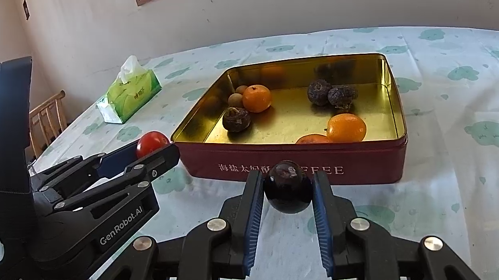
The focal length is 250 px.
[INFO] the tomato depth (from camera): 18.2 centimeters
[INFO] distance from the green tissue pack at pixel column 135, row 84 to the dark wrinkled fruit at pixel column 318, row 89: 39.0 centimeters
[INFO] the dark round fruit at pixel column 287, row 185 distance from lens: 11.2 centimeters
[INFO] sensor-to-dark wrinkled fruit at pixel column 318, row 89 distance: 32.6 centimeters
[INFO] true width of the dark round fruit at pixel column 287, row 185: 2.2 centimeters
